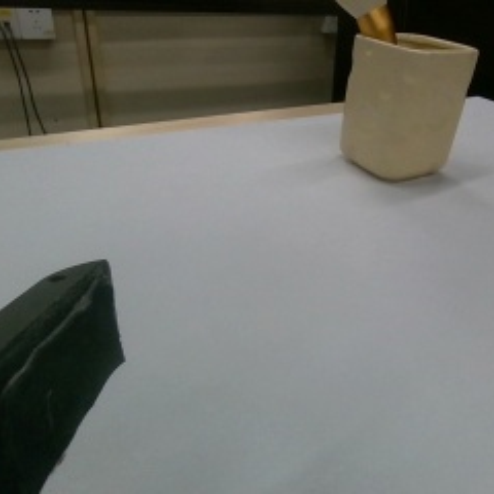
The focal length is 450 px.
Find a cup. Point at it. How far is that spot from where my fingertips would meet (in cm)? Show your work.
Where the fingertips would meet: pixel (320, 277), depth ≈ 11.4 cm
Cup: pixel (406, 103), depth ≈ 34.9 cm
Forward = object depth - fingertip depth = 34.9 - 11.4 = 23.5 cm
Right of the fingertips ≈ 8.7 cm
Down from the fingertips ≈ -12.0 cm
Total distance = √(forward² + right² + down²) = √(23.5² + 8.7² + (-12.0)²) = 27.8 cm
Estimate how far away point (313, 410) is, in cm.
18.8
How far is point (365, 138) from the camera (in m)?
0.386
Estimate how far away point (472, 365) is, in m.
0.217
